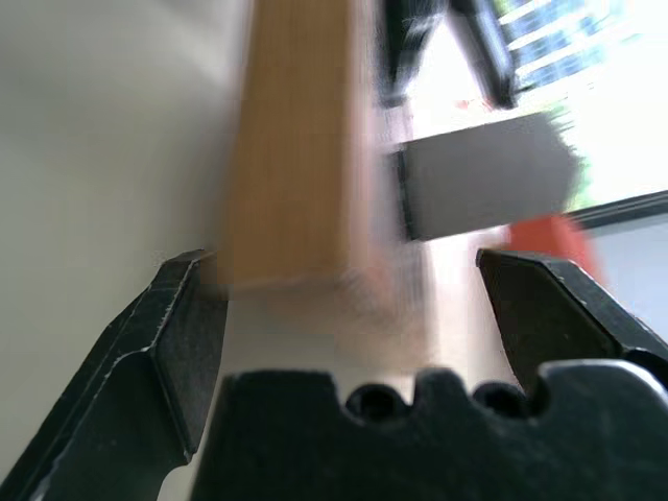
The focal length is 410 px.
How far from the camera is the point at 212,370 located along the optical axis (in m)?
0.08

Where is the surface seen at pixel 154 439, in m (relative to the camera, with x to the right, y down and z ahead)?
(-0.027, 0.030, 0.065)

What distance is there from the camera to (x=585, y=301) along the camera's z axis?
0.07 metres

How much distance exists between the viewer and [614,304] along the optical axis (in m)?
0.07

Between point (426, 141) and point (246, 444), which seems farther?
point (426, 141)

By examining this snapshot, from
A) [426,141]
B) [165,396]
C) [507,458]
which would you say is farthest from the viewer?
[426,141]

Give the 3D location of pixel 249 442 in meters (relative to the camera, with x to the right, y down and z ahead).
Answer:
(-0.009, 0.021, 0.045)

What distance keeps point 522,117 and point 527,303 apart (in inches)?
4.60

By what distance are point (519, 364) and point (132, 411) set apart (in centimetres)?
7.0

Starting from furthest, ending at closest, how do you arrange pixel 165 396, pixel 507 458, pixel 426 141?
pixel 426 141
pixel 165 396
pixel 507 458

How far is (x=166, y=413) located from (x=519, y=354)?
67 mm

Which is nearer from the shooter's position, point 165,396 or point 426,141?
point 165,396

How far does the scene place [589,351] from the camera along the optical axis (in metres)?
0.06

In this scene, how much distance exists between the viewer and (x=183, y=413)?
67mm

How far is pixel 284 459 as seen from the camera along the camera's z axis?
44 millimetres

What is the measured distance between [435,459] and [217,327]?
0.174 feet

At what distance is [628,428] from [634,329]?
2.1 centimetres

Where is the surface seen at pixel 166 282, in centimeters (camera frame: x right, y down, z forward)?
(-2.9, 0.6, 7.3)

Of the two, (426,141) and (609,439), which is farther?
(426,141)

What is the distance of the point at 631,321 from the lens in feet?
0.20

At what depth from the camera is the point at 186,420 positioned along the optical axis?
0.07 m

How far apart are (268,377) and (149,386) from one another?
2.1 cm

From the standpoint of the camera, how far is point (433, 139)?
16.8cm
